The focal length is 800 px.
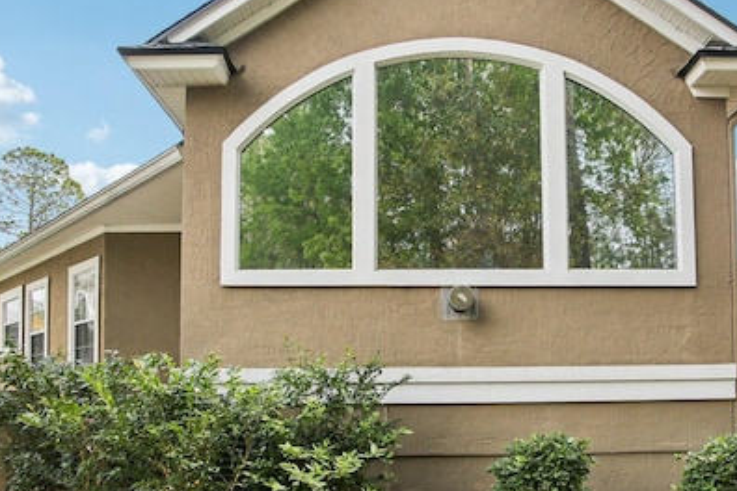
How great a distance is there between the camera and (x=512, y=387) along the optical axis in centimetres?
792

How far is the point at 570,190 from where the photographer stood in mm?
8114

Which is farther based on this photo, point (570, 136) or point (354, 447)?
point (570, 136)

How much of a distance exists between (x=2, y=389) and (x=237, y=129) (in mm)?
3654

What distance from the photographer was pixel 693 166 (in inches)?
323

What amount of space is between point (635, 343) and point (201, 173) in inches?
186

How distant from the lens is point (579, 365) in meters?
7.95

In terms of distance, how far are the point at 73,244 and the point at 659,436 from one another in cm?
915

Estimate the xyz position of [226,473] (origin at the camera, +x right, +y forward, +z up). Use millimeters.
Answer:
(-1191, 6771, -1914)

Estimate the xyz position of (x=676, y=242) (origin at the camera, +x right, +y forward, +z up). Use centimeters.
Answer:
(317, 813, 3)

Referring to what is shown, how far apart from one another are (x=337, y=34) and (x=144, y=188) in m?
3.44

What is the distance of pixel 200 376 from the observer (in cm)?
652

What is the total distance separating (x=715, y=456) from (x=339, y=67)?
514cm

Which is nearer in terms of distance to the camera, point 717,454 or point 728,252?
point 717,454

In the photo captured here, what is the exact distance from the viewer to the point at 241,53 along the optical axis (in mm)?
8405

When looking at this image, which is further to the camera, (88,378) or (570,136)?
(570,136)

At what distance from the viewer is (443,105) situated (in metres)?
8.27

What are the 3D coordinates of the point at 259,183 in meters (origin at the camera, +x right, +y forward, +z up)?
(-1.10, 8.20, 0.63)

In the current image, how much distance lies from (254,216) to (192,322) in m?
1.21

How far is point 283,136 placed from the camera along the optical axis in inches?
326

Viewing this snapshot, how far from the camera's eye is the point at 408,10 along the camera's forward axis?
843cm
